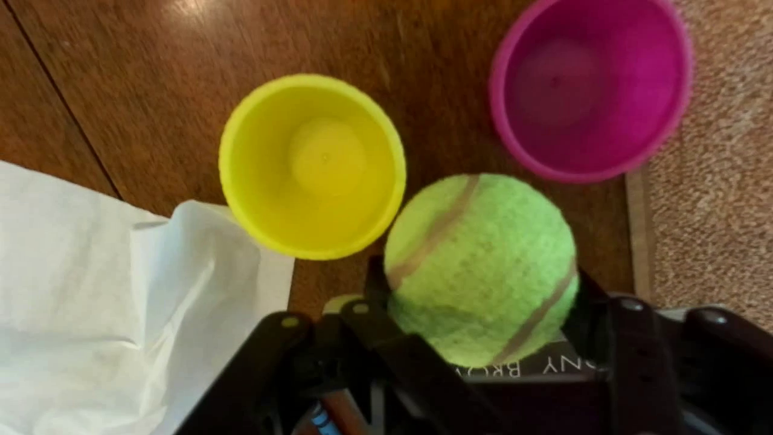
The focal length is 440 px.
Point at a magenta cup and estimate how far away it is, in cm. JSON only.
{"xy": [591, 90], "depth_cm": 16.2}
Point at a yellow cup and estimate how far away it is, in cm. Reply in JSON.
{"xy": [314, 165], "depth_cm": 17.1}
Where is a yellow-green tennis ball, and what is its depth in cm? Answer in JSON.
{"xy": [483, 266], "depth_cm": 12.2}
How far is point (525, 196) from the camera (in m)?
0.132
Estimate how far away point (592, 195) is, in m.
0.179
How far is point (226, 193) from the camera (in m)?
0.143
